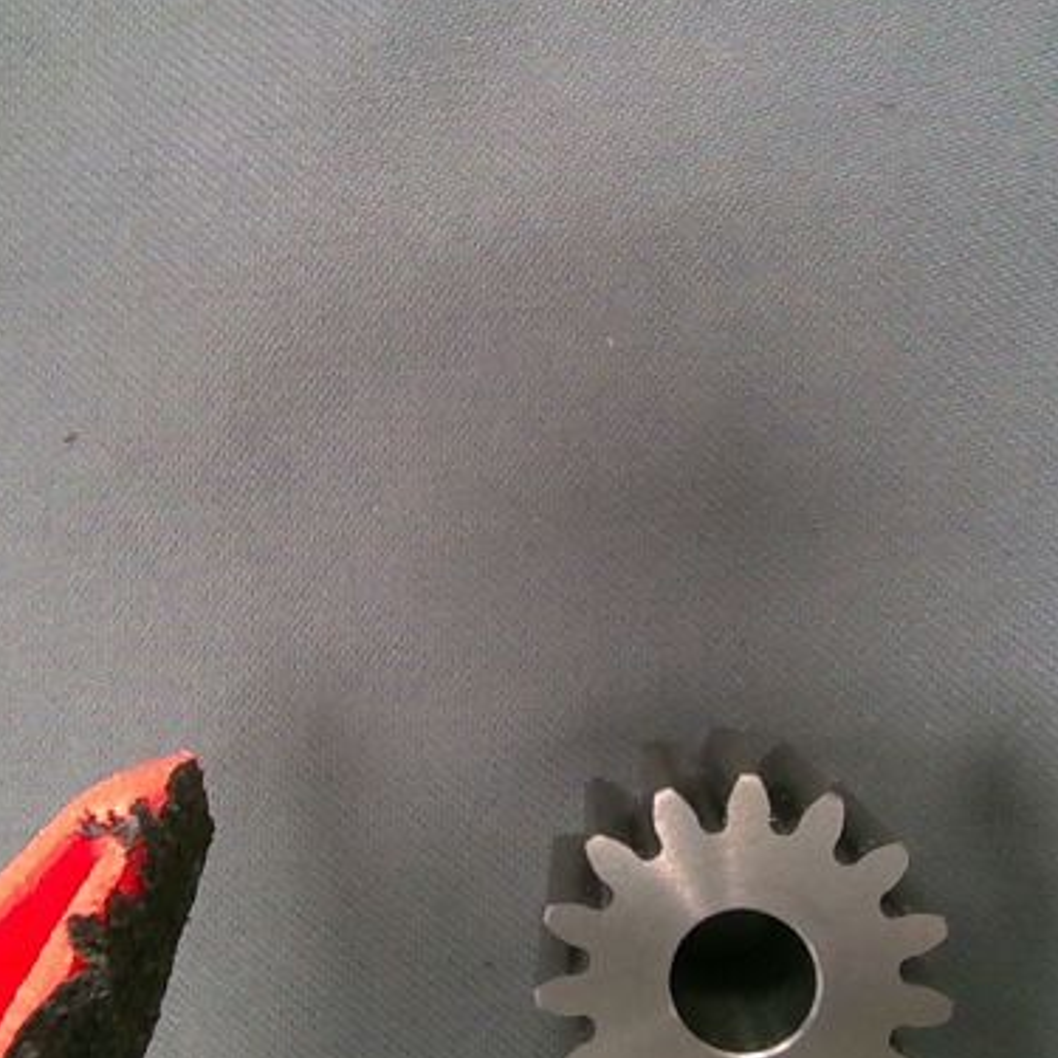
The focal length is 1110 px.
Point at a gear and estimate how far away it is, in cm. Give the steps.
Location: (740, 991)
Opposite edges: (577, 970), (910, 982)
Size in pixels = sqrt((910 - 577)^2 + (982 - 970)^2) = 333 px
Physical size: about 3.4 cm
Depth = focal length * physical size / size in pixels = 1110 * 3.4 / 333 = 11.3 cm
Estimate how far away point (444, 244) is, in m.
0.137
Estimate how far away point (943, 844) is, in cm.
13.8
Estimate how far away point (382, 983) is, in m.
0.141
